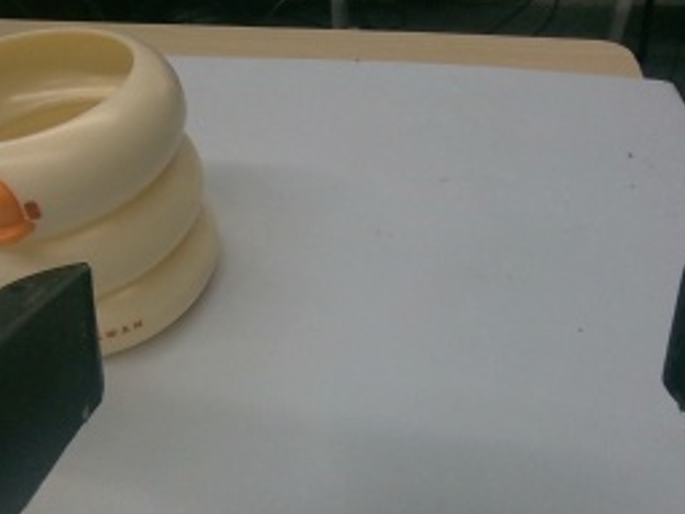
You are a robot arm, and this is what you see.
Out of the spot at [466, 384] and the holder seen at [46, 180], closest to the camera is the holder seen at [46, 180].
Out of the spot at [549, 269] and the spot at [370, 397], closest to the camera is the spot at [370, 397].
Out of the spot at [282, 113] and the spot at [595, 282], closest to the camera is the spot at [595, 282].
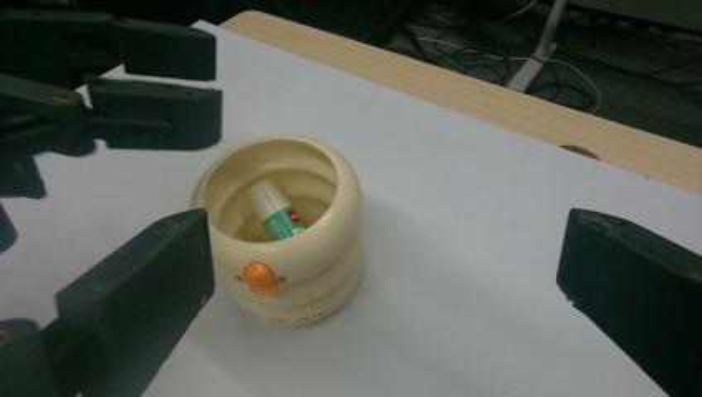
Out of the orange button seen at [259, 277] and the spot at [277, 333], closest to the camera is the orange button seen at [259, 277].
Out of the spot at [479, 227] and the spot at [254, 119], closest to the camera is the spot at [479, 227].
Out of the spot at [159, 344] and the spot at [73, 202], closest to the camera is the spot at [159, 344].
